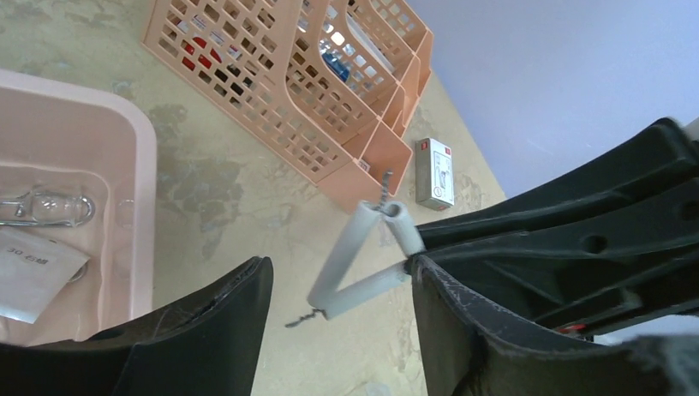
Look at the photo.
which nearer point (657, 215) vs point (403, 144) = Point (657, 215)
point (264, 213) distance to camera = 432 millimeters
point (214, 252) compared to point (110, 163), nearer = Point (110, 163)
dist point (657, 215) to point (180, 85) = 438 millimeters
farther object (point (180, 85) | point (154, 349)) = Point (180, 85)
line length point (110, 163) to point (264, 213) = 173 millimeters
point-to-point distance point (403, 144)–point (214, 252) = 263 millimeters
